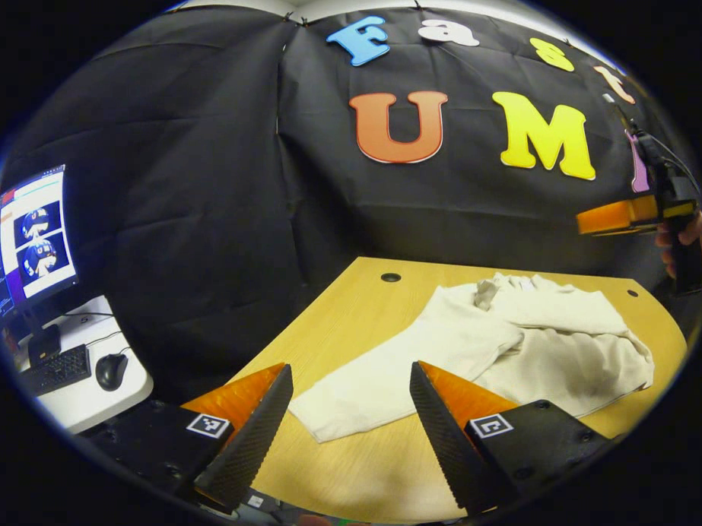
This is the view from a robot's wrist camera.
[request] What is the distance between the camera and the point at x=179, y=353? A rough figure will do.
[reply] The point at x=179, y=353 sits about 58 cm away.
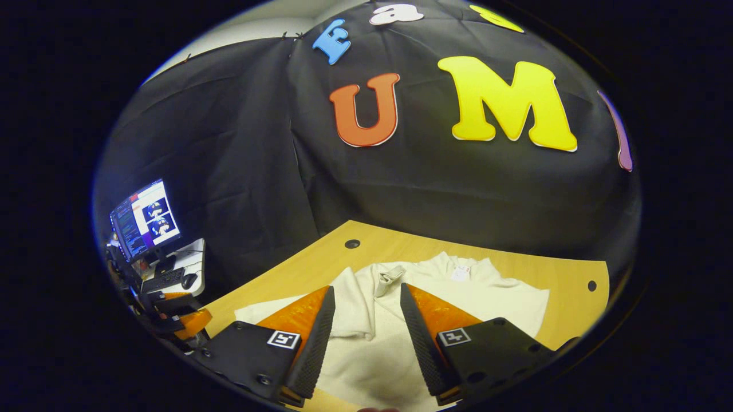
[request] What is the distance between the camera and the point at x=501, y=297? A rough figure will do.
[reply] The point at x=501, y=297 sits about 28 cm away.
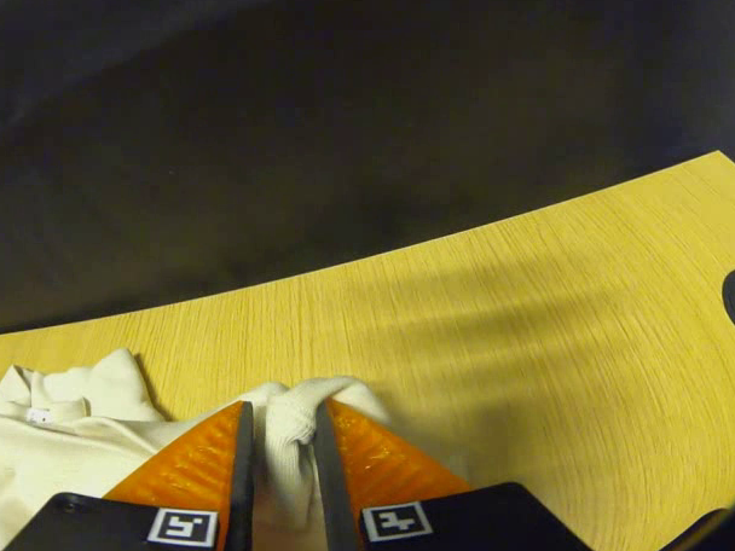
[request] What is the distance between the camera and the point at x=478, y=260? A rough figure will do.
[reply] The point at x=478, y=260 sits about 23 cm away.
